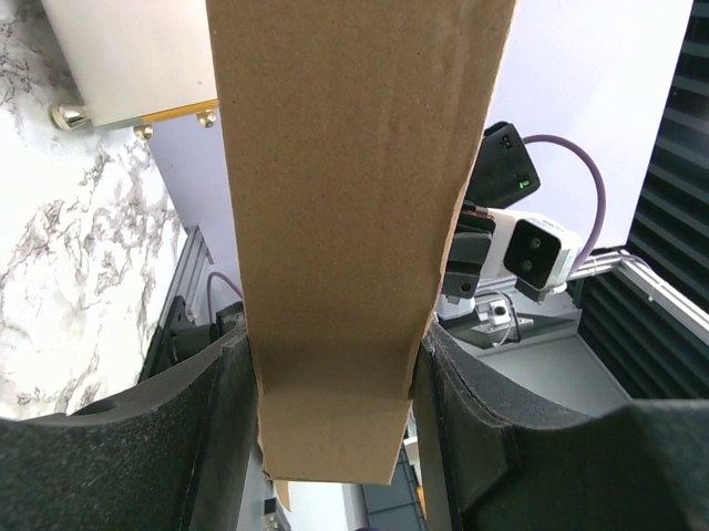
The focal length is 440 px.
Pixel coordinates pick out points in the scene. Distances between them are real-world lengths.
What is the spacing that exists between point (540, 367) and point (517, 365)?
0.489 feet

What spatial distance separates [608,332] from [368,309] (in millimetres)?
3246

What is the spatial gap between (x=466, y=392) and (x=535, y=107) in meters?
0.846

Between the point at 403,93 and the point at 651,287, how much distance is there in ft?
3.307

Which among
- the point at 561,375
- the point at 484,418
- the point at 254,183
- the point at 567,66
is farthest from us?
the point at 561,375

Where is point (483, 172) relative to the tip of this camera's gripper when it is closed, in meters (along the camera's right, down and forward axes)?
(0.111, -0.101, 0.212)

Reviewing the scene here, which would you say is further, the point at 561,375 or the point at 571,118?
the point at 561,375

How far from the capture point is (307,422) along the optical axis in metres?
0.150

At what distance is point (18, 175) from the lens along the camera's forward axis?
37.4cm

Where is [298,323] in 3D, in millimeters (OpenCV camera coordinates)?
(-17, 14, 120)

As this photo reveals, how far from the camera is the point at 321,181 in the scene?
0.094 meters

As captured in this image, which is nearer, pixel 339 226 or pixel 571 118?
pixel 339 226

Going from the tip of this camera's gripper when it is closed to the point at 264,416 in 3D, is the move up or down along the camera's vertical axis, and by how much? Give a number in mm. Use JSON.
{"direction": "down", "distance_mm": 31}

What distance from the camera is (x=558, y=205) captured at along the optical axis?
37.29 inches

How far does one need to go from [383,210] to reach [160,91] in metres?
0.413

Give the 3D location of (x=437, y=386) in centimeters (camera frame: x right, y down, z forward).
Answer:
(1.9, 2.8, 10.4)

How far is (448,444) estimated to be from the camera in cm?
9.3

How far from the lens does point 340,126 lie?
0.286 ft

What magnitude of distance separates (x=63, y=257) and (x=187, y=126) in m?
0.389

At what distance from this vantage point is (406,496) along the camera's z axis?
226.9 cm

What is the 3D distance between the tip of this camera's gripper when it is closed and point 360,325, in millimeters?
30

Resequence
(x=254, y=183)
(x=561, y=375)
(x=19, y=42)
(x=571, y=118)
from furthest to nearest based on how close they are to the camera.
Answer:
1. (x=561, y=375)
2. (x=571, y=118)
3. (x=19, y=42)
4. (x=254, y=183)

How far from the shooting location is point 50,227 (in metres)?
0.404

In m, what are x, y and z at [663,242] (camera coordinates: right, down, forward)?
(1.721, -0.162, 2.428)

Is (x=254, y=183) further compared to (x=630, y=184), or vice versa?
(x=630, y=184)

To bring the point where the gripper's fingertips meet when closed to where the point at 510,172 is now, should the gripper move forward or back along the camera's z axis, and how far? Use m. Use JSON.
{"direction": "forward", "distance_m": 0.206}

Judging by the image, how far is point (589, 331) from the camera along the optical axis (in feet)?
10.041
